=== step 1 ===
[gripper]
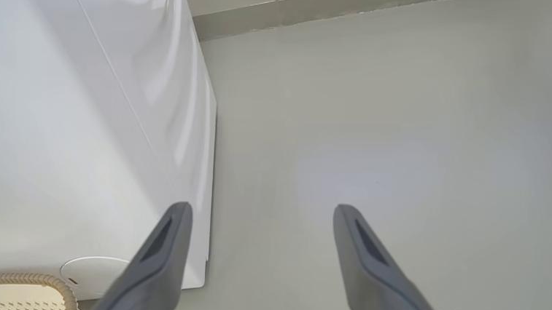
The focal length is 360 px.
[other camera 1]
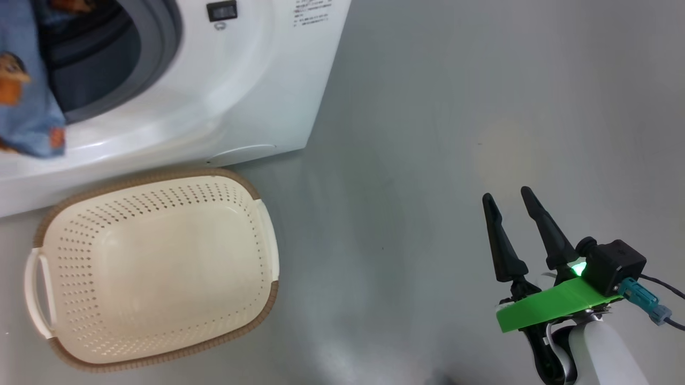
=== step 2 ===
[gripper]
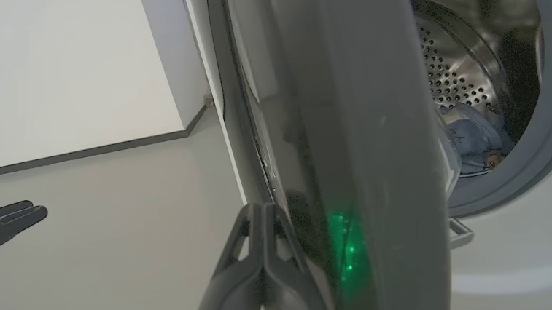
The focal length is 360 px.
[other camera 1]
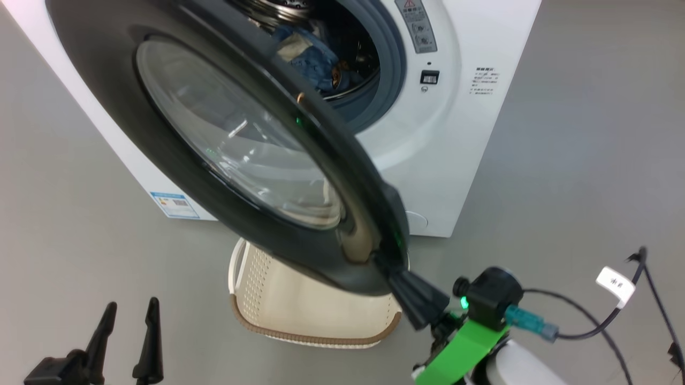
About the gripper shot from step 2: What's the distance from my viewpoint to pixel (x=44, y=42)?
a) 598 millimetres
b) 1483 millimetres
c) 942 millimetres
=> b) 1483 millimetres
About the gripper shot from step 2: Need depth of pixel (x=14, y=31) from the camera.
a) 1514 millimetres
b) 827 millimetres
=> a) 1514 millimetres
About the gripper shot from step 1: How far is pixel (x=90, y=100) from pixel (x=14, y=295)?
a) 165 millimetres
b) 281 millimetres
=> b) 281 millimetres
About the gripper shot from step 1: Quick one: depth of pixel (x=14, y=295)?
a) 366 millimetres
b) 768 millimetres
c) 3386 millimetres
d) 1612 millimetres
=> a) 366 millimetres
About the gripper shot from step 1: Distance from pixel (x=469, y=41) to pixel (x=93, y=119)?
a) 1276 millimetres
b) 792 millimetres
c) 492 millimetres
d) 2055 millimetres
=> b) 792 millimetres
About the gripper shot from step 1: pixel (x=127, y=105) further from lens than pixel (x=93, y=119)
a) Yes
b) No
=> a) Yes
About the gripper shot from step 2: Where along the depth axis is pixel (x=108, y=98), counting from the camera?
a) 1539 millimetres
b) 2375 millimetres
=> a) 1539 millimetres
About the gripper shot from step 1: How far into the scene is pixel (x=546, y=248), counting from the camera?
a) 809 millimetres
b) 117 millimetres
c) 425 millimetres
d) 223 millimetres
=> c) 425 millimetres
